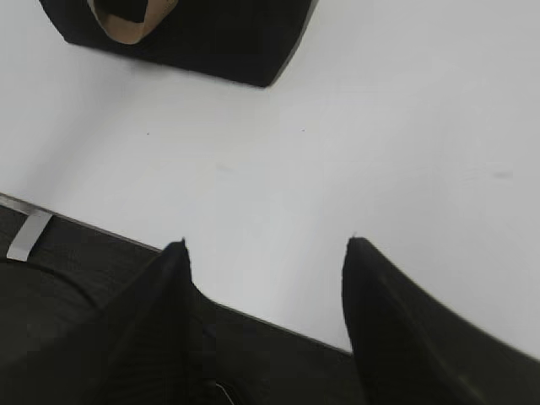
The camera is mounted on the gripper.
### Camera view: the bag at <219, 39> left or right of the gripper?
left

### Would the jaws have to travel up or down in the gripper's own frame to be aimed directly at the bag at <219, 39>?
up

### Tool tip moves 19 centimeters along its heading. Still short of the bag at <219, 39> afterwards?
yes

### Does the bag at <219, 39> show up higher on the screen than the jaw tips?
yes

